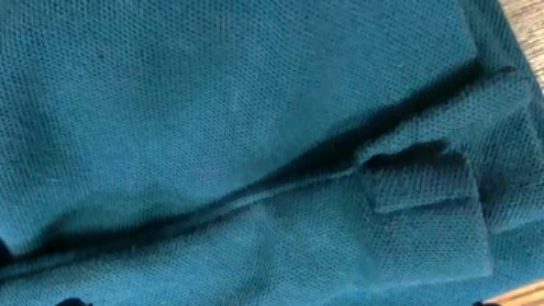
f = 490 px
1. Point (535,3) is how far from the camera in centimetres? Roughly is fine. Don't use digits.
Twelve centimetres.
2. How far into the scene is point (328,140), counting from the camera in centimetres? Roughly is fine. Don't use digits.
Twelve centimetres.
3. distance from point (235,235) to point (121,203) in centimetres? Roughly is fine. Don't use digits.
Three centimetres.
